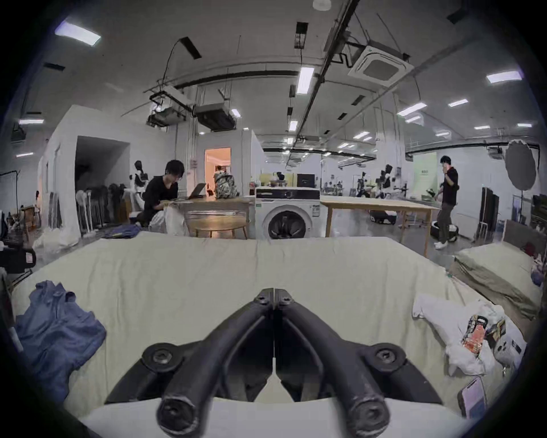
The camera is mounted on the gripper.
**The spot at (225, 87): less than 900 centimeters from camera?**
yes

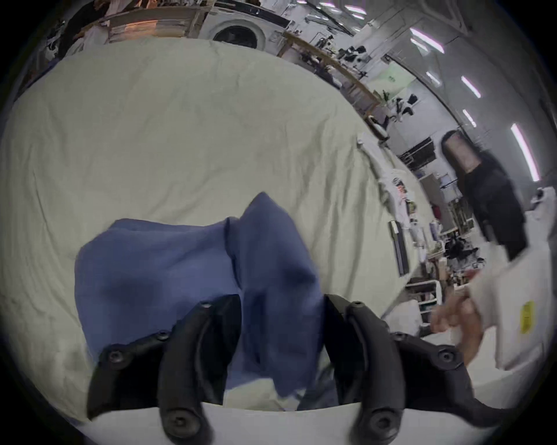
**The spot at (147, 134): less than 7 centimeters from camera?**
no

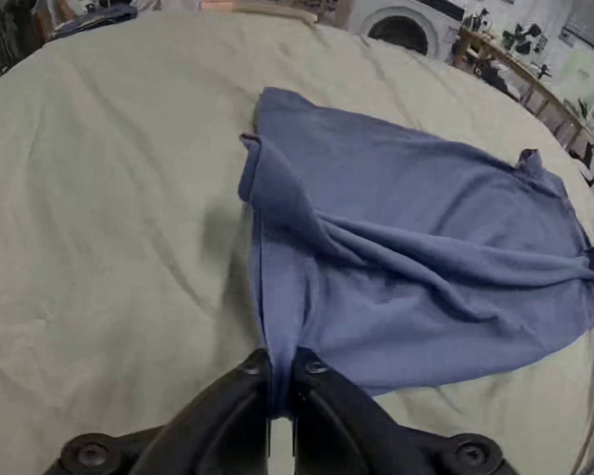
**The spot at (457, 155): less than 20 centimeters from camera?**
no

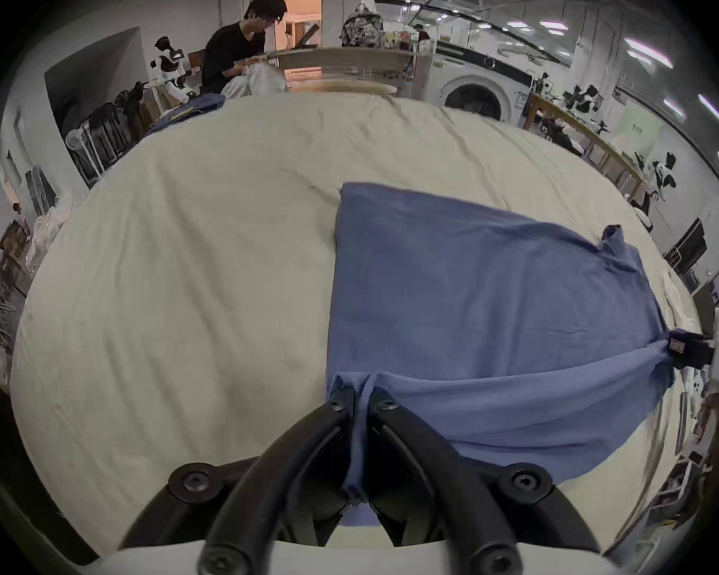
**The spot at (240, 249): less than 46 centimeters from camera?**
yes

